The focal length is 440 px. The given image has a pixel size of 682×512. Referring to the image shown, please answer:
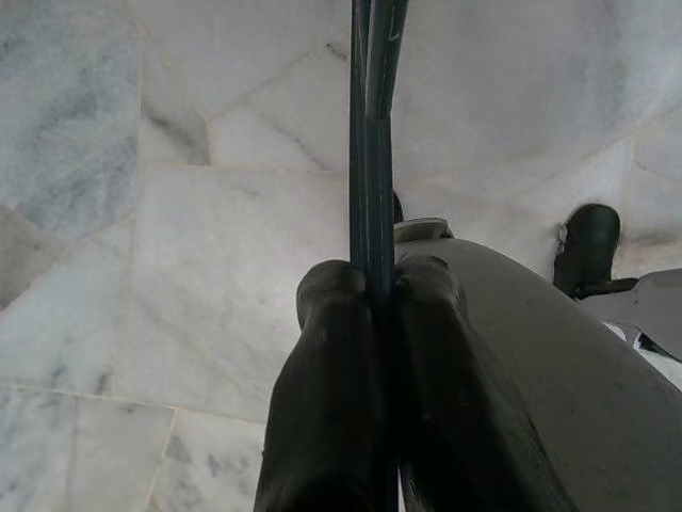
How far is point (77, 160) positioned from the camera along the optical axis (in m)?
0.617

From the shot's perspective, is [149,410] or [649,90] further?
[149,410]

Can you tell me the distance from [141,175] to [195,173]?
0.081 m

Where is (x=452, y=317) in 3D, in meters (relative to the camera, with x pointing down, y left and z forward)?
(0.010, -0.018, 0.072)

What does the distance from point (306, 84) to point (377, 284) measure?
552mm

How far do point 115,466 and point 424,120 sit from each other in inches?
28.73

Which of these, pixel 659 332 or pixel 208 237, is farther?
pixel 208 237

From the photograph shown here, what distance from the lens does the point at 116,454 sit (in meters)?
0.702

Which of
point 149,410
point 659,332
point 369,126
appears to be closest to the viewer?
point 369,126

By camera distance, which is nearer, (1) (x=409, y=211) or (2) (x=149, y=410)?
(1) (x=409, y=211)

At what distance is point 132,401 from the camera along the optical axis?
0.682 m

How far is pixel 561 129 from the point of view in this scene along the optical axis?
1.885ft

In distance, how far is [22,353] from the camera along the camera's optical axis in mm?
674

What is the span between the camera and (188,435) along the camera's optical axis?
2.261 ft

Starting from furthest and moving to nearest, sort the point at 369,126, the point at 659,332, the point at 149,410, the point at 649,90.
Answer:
the point at 149,410, the point at 649,90, the point at 659,332, the point at 369,126

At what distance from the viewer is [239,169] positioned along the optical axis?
60.7 cm

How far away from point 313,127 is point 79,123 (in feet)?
1.100

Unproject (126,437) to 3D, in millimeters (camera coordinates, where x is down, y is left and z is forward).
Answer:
(297, 359, 695)

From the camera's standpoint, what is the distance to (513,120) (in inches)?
22.62

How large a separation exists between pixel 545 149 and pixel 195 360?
0.591 meters

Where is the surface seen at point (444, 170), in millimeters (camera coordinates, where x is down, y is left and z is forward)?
(-116, -134, 593)

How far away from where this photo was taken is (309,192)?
2.001ft

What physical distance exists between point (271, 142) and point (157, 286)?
275 mm
